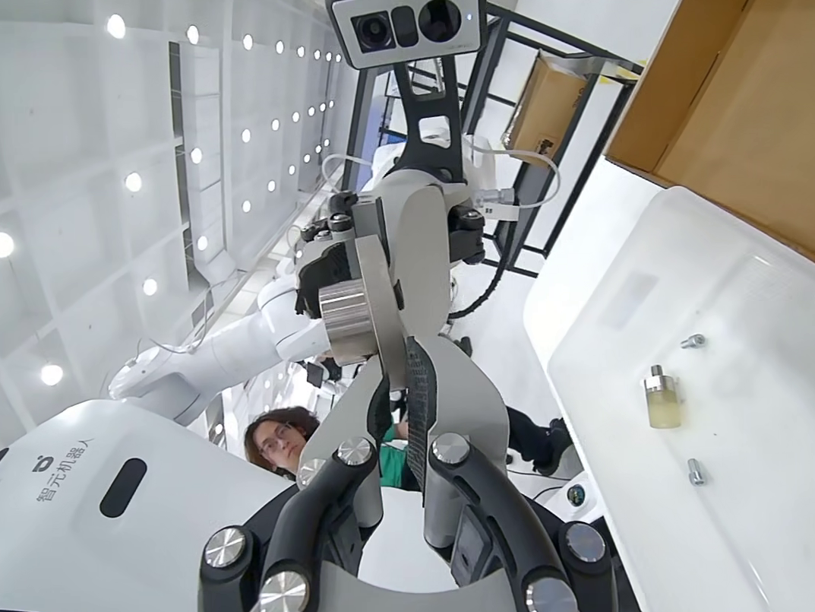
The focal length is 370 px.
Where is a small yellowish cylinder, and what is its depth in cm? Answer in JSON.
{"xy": [661, 404], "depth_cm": 32.0}
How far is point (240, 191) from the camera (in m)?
4.822
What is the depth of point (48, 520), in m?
0.311
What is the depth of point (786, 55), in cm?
25.8
